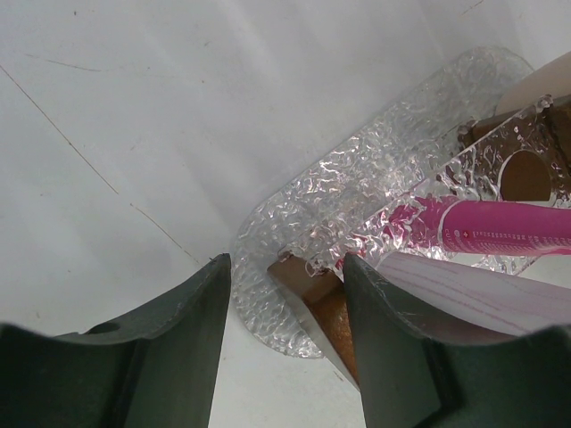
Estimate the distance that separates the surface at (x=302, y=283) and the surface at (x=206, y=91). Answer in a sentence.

Measured in 3D, the distance from the surface at (x=302, y=283) to the surface at (x=206, y=91) is 12.3 cm.

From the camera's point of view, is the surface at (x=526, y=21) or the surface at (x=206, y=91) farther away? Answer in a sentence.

When the surface at (x=206, y=91) and the surface at (x=526, y=21) are compared by camera distance, the farther is the surface at (x=526, y=21).

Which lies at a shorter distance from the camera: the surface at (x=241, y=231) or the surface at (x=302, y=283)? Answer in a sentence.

Depth-wise, of the surface at (x=241, y=231) and the surface at (x=302, y=283), the nearer is the surface at (x=302, y=283).

